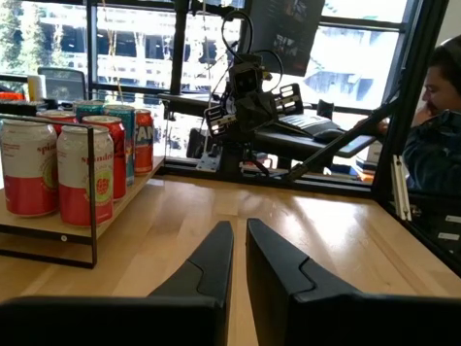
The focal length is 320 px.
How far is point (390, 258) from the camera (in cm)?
48.8
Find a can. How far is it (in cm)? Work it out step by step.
Position in the image: (28, 137)
Opposite edges: (28, 121), (29, 215)
Apparent span = √((29 - 28)² + (215 - 121)²) = 94 px
Actual span ≈ 11.8 cm
Distance = focal length · actual span / apparent span = 320 · 11.8 / 94 = 40.2 cm
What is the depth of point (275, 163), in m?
1.006
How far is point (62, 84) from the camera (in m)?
2.889
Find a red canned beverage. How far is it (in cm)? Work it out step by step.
Position in the image: (145, 131)
Opposite edges: (144, 110), (144, 174)
Apparent span = 174 - 110 = 64 px
Actual span ≈ 12.2 cm
Distance = focal length · actual span / apparent span = 320 · 12.2 / 64 = 61.0 cm
